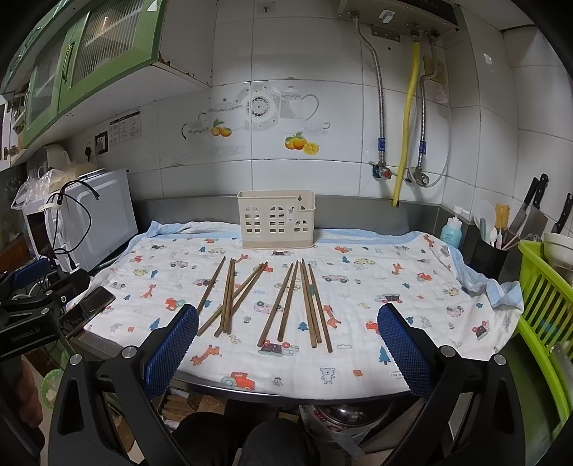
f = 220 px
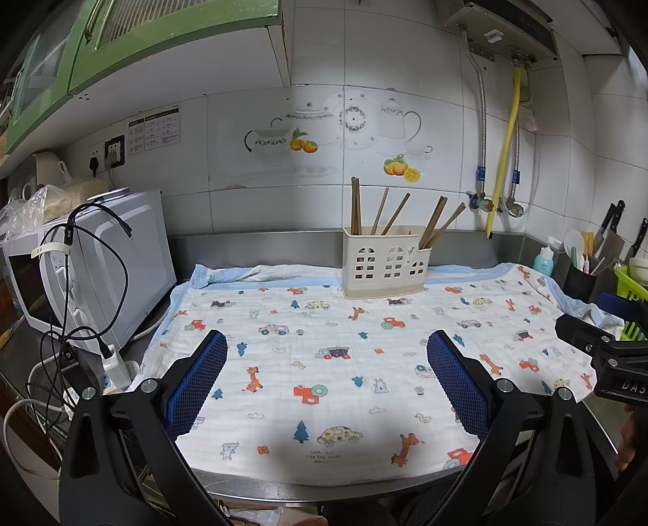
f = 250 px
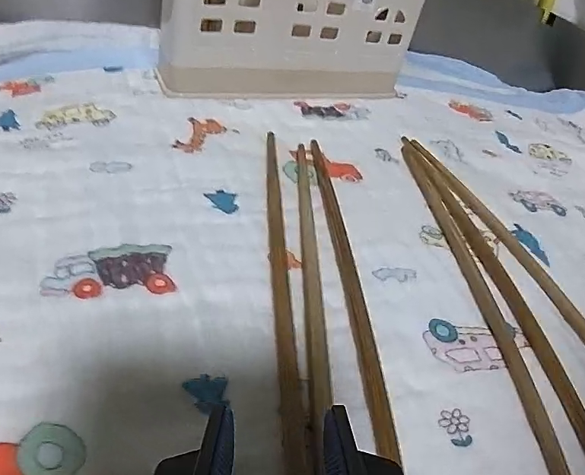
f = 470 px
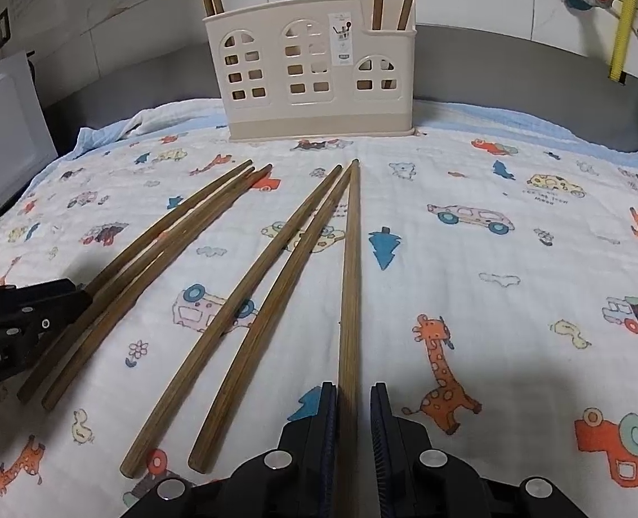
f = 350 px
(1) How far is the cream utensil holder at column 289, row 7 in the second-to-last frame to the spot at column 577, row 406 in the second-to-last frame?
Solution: Approximately 0.284 m.
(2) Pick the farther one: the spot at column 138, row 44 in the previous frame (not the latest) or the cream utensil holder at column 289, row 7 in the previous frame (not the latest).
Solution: Looks like the spot at column 138, row 44 in the previous frame (not the latest).
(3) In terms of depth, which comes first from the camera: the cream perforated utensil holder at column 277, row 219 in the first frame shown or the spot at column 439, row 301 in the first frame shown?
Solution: The spot at column 439, row 301 in the first frame shown is nearer the lens.
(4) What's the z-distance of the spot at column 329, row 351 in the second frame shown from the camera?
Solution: 0.383 m or so.
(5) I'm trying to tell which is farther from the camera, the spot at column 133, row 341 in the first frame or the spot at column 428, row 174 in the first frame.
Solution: That's the spot at column 428, row 174 in the first frame.
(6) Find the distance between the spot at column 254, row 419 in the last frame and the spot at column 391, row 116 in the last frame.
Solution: Estimated: 0.292 m.
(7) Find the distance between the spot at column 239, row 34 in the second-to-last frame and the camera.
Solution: Its depth is about 0.290 m.
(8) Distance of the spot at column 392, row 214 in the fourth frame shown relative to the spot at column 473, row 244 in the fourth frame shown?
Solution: I'd say 0.054 m.
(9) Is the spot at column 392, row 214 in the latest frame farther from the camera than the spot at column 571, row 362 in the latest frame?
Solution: yes
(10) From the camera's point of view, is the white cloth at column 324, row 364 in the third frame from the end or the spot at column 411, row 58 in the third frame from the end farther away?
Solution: The farther one is the spot at column 411, row 58 in the third frame from the end.
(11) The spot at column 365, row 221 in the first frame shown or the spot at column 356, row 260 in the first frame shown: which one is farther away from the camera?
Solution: The spot at column 365, row 221 in the first frame shown is farther.
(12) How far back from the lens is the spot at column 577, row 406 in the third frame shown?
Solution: Maybe 0.166 m.
